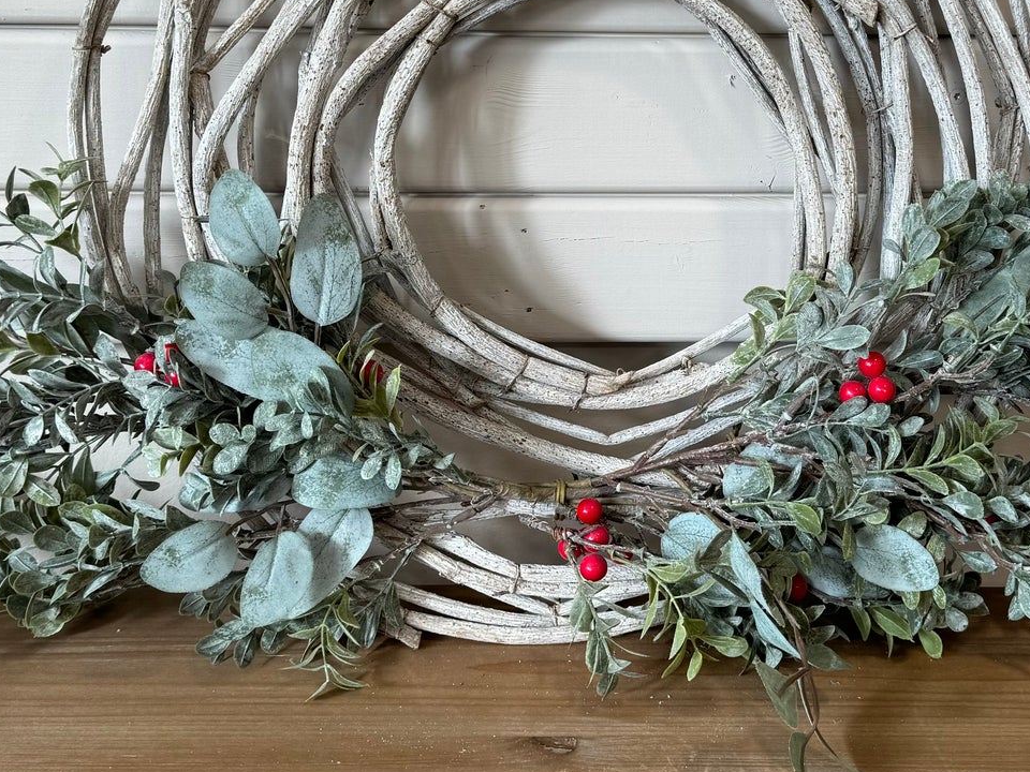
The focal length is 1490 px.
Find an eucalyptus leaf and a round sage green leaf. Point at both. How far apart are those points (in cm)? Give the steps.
Eucalyptus leaf: at (326, 264), depth ≈ 69.1 cm
Round sage green leaf: at (264, 364), depth ≈ 68.9 cm
Offset across the image ≈ 5.4 cm
Depth offset = 69.1 - 68.9 = 0.2 cm
Distance = √(offset across the image² + depth offset²) = √(5.4² + 0.2²) = 5.4 cm
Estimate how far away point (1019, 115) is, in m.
0.769
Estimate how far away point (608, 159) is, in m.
0.806
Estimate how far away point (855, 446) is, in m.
0.714
